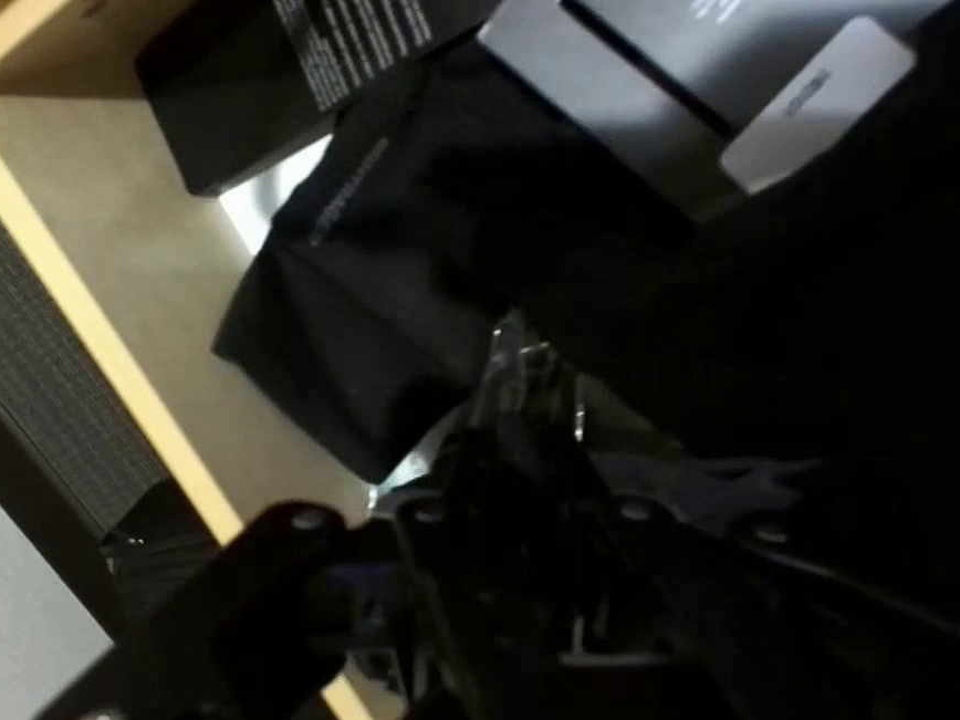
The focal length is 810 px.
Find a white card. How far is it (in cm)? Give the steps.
Location: (861, 64)
Endpoints: (790, 82), (842, 135)
Size in the image = √((842 − 790)² + (135 − 82)²) = 74 px
Real size ≈ 1.6 cm
Depth = focal length × real size ÷ size in the image = 810 × 1.6 ÷ 74 = 17.5 cm
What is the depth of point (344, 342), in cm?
26.6
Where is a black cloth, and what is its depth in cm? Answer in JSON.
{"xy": [368, 305], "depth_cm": 25.9}
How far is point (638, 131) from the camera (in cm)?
18.8
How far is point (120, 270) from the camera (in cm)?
23.9
